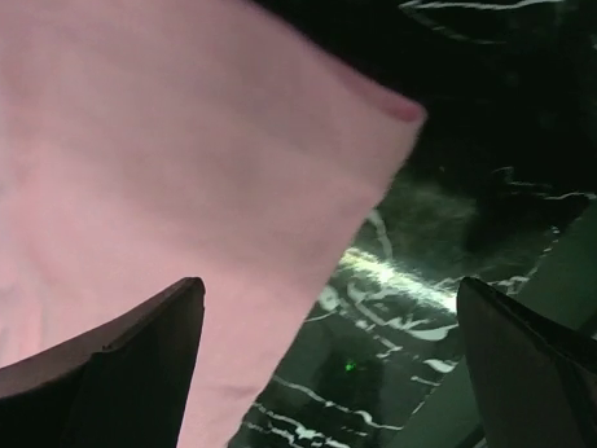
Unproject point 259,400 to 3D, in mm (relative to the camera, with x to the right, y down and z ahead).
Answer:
(-17, 81, 232)

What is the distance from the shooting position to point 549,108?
12.2 centimetres

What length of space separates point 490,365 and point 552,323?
20mm

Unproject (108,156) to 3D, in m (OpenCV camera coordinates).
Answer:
(-0.064, -0.023, 0.177)

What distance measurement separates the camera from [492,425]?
11.5 centimetres

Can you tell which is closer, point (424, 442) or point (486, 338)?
point (486, 338)

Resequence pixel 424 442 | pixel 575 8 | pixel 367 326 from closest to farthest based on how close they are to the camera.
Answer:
pixel 575 8
pixel 367 326
pixel 424 442

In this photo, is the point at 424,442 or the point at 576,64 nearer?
the point at 576,64

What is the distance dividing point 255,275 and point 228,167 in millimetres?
44

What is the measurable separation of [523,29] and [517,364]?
76 millimetres

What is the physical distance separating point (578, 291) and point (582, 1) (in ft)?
0.285

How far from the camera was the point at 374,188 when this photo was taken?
15.1cm

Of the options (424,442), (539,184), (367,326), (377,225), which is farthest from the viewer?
(424,442)

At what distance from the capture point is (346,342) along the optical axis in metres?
0.193

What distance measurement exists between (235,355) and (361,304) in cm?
6.7

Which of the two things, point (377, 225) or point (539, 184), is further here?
point (377, 225)

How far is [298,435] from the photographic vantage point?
0.785 feet

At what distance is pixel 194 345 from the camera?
0.144m

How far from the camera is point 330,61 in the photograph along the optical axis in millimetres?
134

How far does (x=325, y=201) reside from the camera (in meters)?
0.159

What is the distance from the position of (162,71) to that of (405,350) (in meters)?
0.126

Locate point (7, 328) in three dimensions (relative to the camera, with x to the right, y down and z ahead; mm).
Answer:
(-145, 52, 262)

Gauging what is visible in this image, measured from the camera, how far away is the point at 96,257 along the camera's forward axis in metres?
0.209
